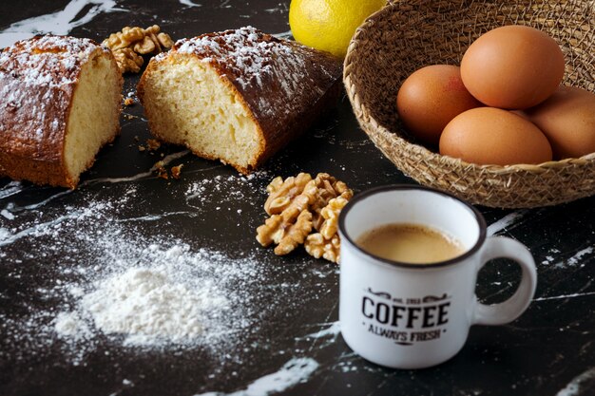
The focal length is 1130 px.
Input: Next: overall length of the brown egg seen at <494, 139>. Measure in inches. Just the number.
Output: 2.2
Input: Okay, and how long is the pile of white flour? Measure in inches. Just the number.
Output: 3.3
Input: Does the sliced cake half seen at <238, 93> stretch wider than 1.7 in? Yes or no?
Output: yes
Input: Before the grasp: does the white enamel mug fit within a 2 in grip aperture? Yes or no?
Output: no
